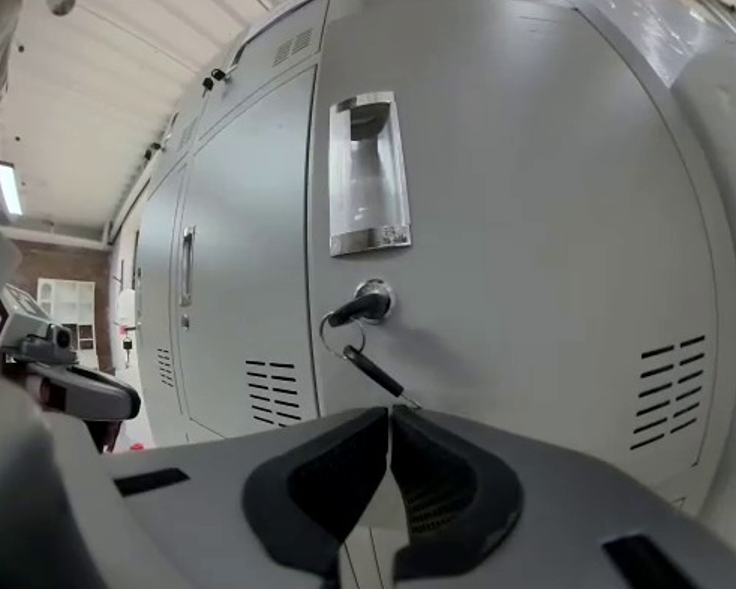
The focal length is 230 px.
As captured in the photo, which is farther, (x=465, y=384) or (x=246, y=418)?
(x=246, y=418)

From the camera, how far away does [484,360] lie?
112 millimetres

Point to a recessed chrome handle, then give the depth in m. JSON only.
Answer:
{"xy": [369, 174], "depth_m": 0.146}

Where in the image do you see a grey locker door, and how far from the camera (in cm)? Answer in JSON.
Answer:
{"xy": [510, 210], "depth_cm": 10.8}

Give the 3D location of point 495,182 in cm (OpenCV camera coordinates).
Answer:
(7.3, -6.6, 11.2)

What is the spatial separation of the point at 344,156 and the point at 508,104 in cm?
12.1

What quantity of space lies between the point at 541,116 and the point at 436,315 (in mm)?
145

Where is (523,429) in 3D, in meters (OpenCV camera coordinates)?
(0.086, 0.076, 0.099)

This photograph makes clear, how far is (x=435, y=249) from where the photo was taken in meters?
0.13

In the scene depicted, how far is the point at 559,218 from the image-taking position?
3.79 inches

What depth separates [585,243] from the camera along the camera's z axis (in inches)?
3.54

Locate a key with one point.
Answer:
(366, 309)

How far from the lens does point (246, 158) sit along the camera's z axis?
0.22 m

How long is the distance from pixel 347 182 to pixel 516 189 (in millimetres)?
111

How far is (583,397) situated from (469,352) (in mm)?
71

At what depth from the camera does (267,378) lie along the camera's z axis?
0.18 metres

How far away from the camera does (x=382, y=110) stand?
14.4 cm

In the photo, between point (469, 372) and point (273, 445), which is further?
point (469, 372)

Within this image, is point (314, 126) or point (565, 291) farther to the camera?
point (314, 126)

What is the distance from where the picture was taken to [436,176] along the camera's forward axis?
0.415 ft
